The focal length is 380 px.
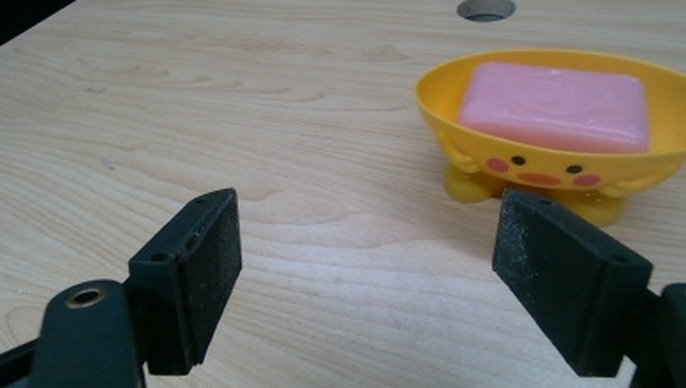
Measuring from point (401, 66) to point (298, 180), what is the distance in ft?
0.445

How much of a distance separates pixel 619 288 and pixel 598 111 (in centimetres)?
12.7

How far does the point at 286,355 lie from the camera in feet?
0.569

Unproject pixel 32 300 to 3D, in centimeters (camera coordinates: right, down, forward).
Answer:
(-17.8, 6.1, 21.4)

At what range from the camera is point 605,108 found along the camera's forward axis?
16.8cm

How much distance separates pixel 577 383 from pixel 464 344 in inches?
1.71

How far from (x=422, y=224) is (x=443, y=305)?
0.046m

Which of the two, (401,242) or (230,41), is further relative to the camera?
(230,41)

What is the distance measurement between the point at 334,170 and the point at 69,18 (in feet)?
1.555

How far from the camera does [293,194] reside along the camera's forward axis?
23.6cm

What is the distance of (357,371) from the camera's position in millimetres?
165

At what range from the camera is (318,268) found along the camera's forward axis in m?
0.199

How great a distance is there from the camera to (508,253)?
3.85 inches

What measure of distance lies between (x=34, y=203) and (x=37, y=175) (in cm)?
3.4

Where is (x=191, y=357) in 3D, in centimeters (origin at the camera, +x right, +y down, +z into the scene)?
(-2.9, 3.1, 7.2)

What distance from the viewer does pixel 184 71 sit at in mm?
356

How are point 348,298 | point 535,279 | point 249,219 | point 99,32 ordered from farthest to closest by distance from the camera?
point 99,32 → point 249,219 → point 348,298 → point 535,279

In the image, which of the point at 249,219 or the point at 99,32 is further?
the point at 99,32

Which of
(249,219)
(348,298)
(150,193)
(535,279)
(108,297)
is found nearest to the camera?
(108,297)

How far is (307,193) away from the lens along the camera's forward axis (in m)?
0.235

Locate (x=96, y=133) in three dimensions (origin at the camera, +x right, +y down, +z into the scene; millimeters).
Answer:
(-206, -51, 314)

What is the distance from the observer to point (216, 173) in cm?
25.8

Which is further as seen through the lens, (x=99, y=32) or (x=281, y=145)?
(x=99, y=32)
